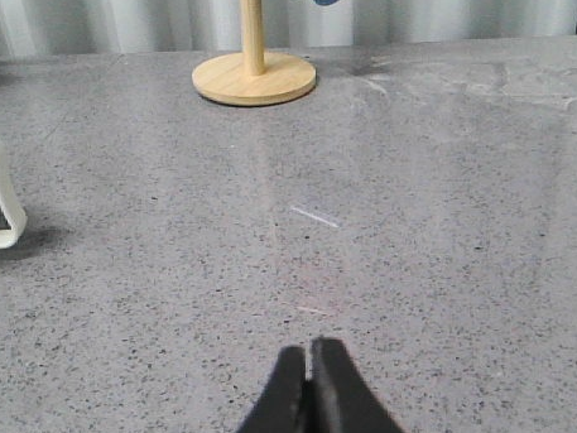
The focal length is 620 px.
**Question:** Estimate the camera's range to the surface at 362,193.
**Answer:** That's 17.6 inches.

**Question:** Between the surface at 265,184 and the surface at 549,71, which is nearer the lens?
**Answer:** Going with the surface at 265,184.

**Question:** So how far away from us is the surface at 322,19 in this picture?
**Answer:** That's 29.9 inches.

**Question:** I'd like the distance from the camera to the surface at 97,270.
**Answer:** Roughly 15.0 inches.

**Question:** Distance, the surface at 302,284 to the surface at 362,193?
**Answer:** Around 4.4 inches.

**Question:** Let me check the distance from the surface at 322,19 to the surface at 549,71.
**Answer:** Close to 10.7 inches.

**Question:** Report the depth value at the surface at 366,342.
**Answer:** Around 12.5 inches.

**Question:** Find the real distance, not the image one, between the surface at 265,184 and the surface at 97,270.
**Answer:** Straight line: 5.5 inches.

